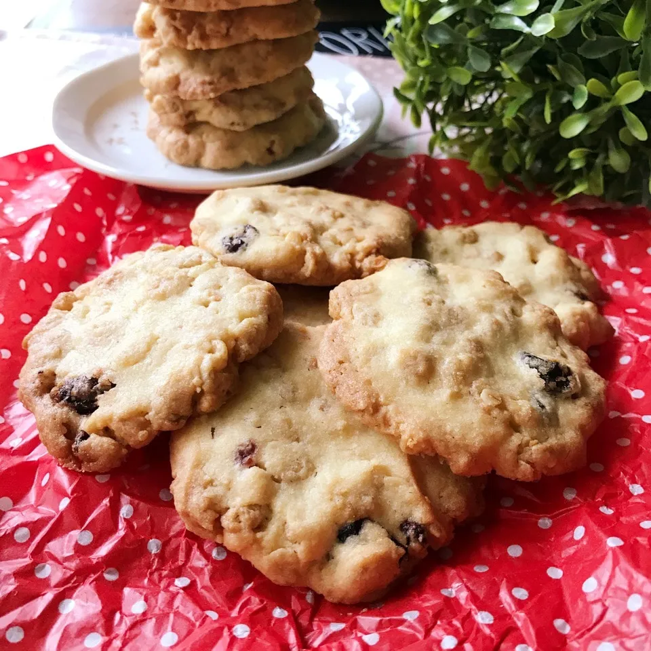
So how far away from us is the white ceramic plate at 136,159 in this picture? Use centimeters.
I'd estimate 41.2 cm.
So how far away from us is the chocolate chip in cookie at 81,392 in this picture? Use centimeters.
I'd estimate 28.4 cm.
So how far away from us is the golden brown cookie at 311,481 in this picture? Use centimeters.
I'd estimate 27.2 cm.
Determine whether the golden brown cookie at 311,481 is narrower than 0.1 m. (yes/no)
Yes
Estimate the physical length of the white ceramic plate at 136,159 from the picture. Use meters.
Somewhere around 0.135 m.
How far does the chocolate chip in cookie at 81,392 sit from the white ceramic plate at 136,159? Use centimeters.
Just about 15.4 cm.
